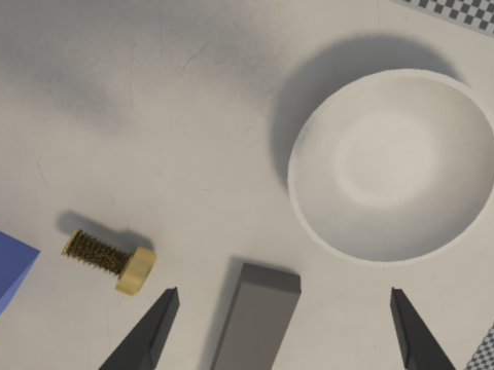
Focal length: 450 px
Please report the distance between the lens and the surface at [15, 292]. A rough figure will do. 246 millimetres
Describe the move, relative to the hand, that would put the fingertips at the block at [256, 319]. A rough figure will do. left by 21 millimetres / down by 74 millimetres / forward by 68 millimetres
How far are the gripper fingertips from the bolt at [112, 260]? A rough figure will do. 117 millimetres
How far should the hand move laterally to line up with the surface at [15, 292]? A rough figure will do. left by 154 millimetres
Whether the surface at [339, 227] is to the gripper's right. yes
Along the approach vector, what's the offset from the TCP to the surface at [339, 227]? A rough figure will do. 74 millimetres
